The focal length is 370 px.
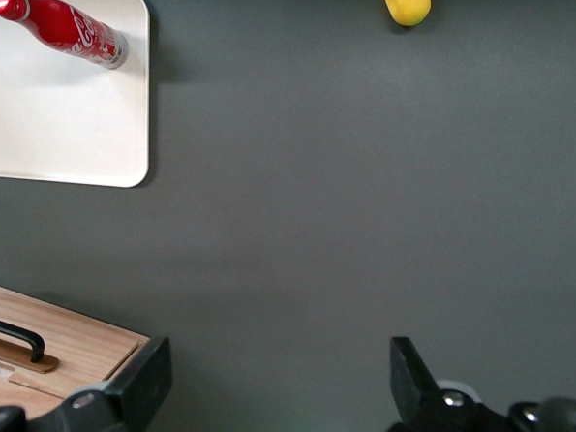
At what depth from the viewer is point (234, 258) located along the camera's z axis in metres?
0.562

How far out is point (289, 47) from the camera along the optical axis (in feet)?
1.650

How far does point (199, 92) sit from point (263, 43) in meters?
0.110

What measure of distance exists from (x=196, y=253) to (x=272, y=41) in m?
0.321

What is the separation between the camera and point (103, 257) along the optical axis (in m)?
0.572

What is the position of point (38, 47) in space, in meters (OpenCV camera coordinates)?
(-0.344, -0.232, 0.521)

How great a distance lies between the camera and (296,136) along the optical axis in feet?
1.720

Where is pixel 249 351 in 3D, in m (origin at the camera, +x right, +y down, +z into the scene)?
(-0.061, 0.213, 0.590)

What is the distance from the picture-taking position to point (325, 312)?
57.1 centimetres

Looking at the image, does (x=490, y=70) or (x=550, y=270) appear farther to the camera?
(x=550, y=270)

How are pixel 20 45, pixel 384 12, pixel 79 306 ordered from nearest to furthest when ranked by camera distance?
pixel 384 12, pixel 20 45, pixel 79 306

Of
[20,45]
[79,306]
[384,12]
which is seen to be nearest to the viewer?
[384,12]

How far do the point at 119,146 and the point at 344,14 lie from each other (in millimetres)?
361

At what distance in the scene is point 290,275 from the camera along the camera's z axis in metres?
0.563

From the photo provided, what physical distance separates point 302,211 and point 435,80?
0.257m

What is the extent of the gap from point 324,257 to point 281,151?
0.167m

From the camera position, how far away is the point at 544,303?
0.552 m

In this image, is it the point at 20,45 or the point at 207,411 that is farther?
the point at 207,411

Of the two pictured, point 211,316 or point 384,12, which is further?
point 211,316

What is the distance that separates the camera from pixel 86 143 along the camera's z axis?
1.773ft

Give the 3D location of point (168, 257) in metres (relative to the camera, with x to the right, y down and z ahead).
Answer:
(-0.179, 0.062, 0.567)

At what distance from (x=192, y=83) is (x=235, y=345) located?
1.300 feet

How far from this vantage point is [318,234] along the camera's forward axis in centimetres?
54.9
